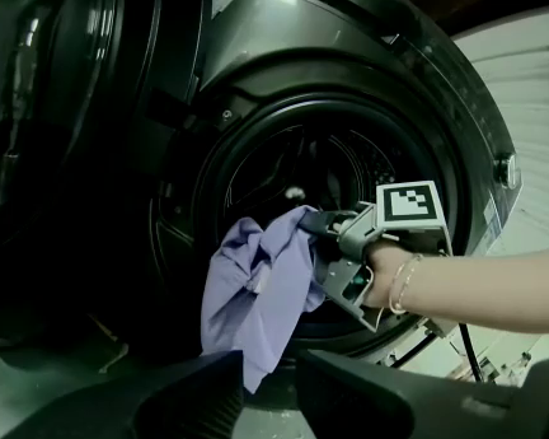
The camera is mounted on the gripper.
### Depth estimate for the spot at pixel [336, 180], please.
Approximately 26.8 inches

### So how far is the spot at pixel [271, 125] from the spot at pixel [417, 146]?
Approximately 7.6 inches

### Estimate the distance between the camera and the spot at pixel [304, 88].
Approximately 8.3 inches

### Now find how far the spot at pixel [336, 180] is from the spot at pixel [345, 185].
Approximately 1.5 inches

